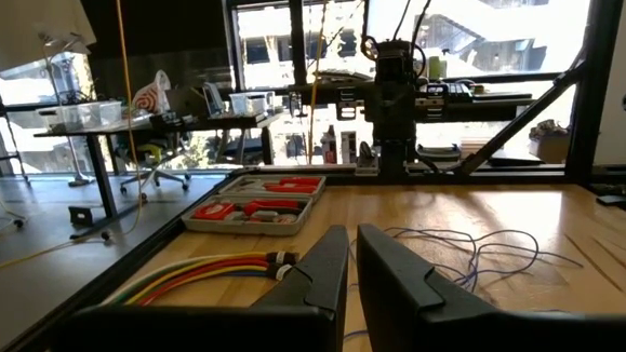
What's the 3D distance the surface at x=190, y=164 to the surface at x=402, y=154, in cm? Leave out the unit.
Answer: 339.7
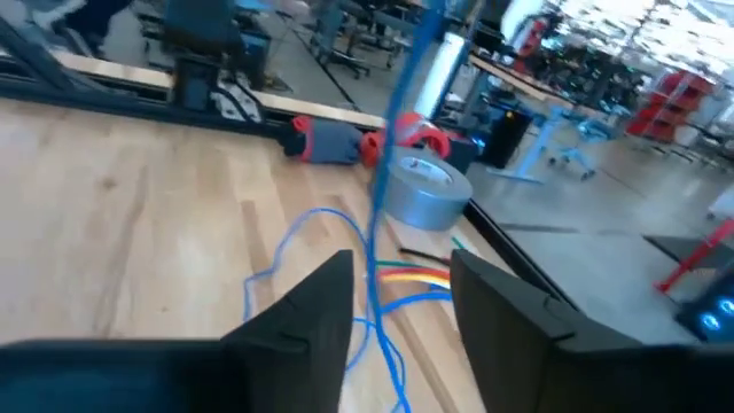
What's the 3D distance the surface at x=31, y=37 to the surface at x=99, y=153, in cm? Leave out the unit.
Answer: 15.2
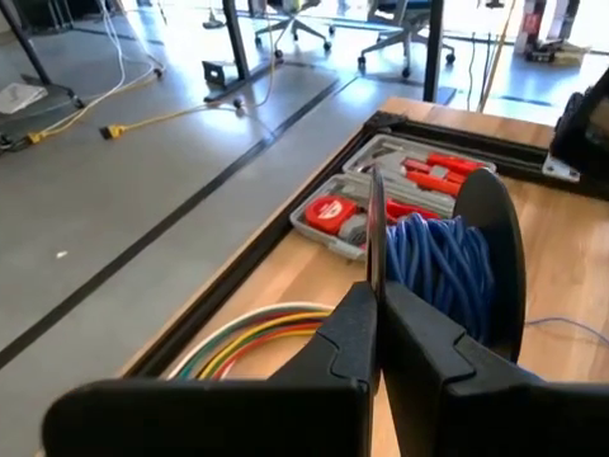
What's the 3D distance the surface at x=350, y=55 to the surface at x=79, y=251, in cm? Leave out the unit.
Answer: 255.3
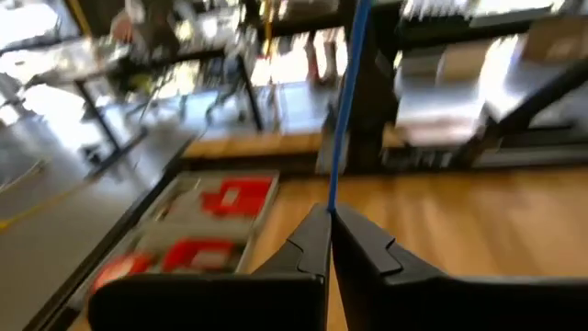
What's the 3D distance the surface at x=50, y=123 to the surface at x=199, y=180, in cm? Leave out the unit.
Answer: 434.6
